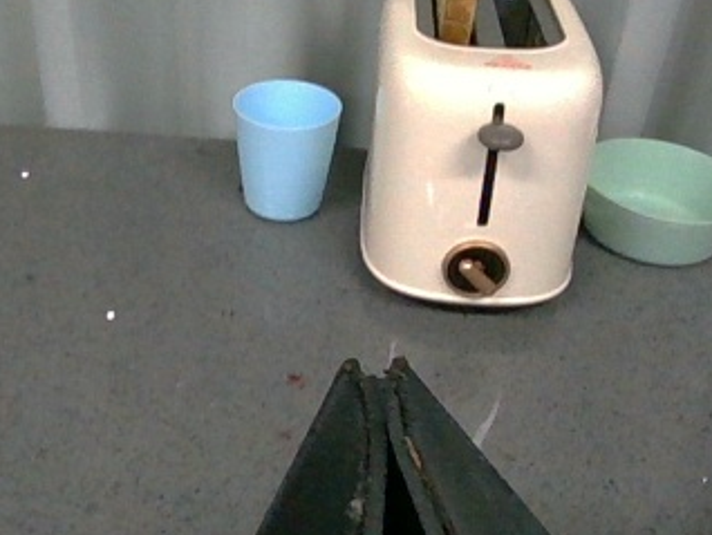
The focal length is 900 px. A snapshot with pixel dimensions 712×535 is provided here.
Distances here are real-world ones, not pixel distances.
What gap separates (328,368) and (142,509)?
0.463 ft

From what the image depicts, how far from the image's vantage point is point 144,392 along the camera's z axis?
49.6cm

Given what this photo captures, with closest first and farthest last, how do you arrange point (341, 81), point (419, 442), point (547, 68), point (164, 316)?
point (419, 442) < point (547, 68) < point (164, 316) < point (341, 81)

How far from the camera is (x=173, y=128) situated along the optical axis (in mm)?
767

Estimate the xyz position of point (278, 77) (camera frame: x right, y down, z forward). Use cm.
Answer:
(-6.3, -15.4, 71.3)

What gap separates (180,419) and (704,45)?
502mm

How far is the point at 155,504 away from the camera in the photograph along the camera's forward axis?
0.435 m

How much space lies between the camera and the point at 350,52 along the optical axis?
72.7 centimetres

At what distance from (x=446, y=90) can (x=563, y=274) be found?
150mm

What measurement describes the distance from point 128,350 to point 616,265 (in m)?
0.339

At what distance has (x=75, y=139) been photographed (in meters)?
0.735

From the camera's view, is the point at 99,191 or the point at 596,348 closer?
the point at 596,348

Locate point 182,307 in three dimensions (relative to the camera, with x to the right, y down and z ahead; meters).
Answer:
(-0.110, 0.025, 0.561)

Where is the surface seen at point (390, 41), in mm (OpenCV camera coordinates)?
(20, -134, 524)

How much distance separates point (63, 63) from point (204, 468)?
0.398m

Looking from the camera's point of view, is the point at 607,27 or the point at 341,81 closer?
the point at 607,27

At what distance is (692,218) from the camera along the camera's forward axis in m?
0.694

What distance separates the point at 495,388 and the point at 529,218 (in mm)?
100

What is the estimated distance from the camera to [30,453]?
454 millimetres

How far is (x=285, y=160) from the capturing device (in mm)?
618

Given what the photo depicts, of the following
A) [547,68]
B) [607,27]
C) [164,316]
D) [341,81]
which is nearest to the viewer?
[547,68]

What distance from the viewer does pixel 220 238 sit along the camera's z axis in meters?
0.629

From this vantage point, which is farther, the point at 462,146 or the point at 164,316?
the point at 164,316
